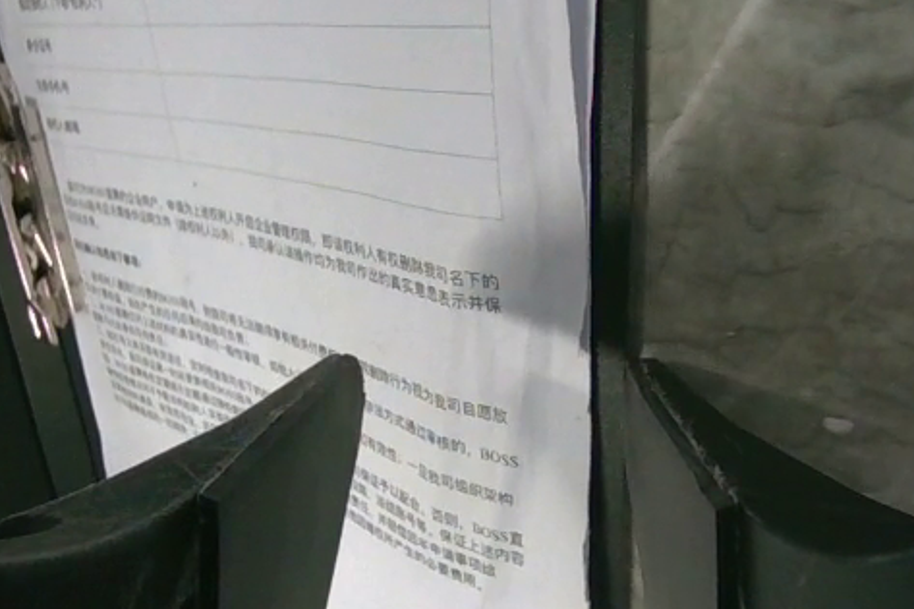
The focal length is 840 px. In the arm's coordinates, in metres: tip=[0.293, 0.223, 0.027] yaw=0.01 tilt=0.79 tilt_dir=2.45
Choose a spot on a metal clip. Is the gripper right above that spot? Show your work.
Metal clip: pixel (20, 198)
Spot straight below the gripper: (545, 343)
Error right in the image ≈ -0.207 m
Error up in the image ≈ -0.007 m (as if seen from straight overhead; perspective puts the point's pixel above the landing spot)
Image right, in the arm's axes = (cos(yaw), sin(yaw)) = (cos(0.01), sin(0.01)) = (1.000, 0.010)
Image up, in the arm's axes = (-sin(yaw), cos(yaw)) = (-0.010, 1.000)
Move = error right × image right + error up × image up = -0.207 × (1.000, 0.010) + (-0.007) × (-0.010, 1.000) = (-0.207, -0.009) m
Goal = tip + move = (0.293, 0.223) + (-0.207, -0.009) = (0.086, 0.214) m
Distance to move = √((-0.207)² + (-0.009)²) = 0.207 m
Lined up (within 0.02 m)? 0.207 ≥ 0.02, so no
